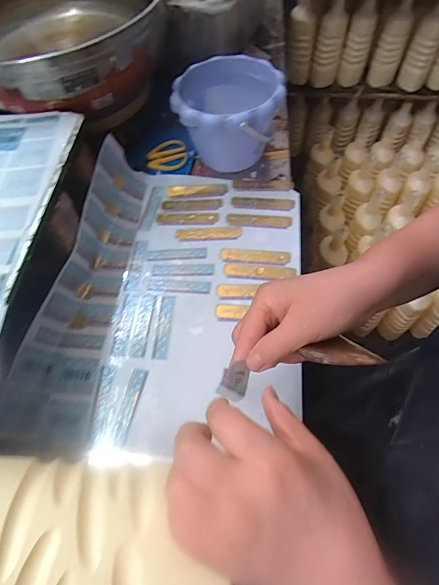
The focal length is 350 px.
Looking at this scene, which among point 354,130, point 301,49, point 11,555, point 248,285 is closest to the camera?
point 11,555

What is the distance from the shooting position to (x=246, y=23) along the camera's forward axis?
0.69 m

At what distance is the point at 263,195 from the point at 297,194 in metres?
0.05

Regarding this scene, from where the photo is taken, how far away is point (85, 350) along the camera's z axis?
1.404ft

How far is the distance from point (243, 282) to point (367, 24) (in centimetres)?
97.5

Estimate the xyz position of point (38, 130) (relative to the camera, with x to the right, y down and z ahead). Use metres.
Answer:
(-0.223, -0.199, 0.436)

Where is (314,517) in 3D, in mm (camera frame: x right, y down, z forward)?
(53, 124, 196)

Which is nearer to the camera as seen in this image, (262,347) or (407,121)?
(262,347)

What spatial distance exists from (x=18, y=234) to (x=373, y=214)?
2.835 ft

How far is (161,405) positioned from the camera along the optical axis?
0.40 m

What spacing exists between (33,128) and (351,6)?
930mm

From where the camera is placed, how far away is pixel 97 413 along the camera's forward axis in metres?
0.39

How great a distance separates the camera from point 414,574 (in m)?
0.22

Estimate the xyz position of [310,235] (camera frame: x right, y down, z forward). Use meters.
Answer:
(0.268, -0.167, 1.047)

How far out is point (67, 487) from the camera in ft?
0.77

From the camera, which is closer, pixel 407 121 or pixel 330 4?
pixel 330 4

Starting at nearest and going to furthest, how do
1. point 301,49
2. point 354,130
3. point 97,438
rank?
point 97,438 < point 301,49 < point 354,130

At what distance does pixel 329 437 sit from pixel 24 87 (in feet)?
1.73

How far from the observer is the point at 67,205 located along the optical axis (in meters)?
0.41

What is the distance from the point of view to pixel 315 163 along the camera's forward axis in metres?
1.13

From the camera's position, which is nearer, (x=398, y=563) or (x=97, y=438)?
(x=398, y=563)

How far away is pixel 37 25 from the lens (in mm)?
514

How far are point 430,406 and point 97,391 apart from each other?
12.79 inches
